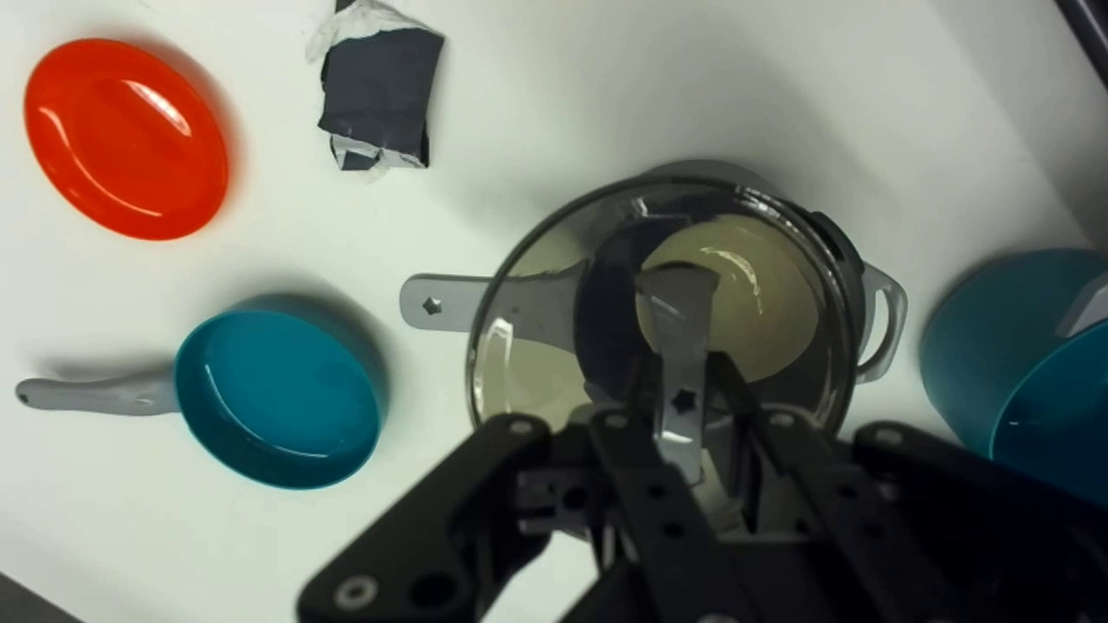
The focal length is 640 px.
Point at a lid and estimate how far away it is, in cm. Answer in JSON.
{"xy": [563, 338], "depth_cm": 19.0}
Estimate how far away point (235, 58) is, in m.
0.296
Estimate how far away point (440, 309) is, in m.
0.269
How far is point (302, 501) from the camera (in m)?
0.410
